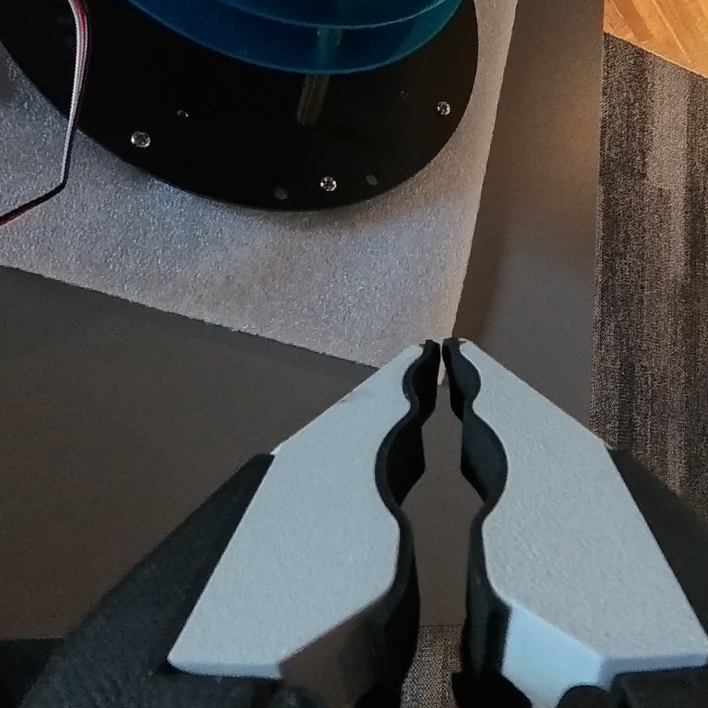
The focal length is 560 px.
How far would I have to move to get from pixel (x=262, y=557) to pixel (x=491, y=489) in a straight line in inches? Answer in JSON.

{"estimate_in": 1.6}

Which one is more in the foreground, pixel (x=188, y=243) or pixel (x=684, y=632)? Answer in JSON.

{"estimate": "pixel (x=684, y=632)"}

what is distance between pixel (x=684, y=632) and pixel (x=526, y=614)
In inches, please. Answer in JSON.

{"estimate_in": 0.7}

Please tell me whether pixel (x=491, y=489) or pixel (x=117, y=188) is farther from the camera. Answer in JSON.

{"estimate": "pixel (x=117, y=188)"}

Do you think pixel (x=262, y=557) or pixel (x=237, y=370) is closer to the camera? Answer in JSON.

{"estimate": "pixel (x=262, y=557)"}

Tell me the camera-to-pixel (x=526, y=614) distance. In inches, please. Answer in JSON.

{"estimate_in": 2.5}

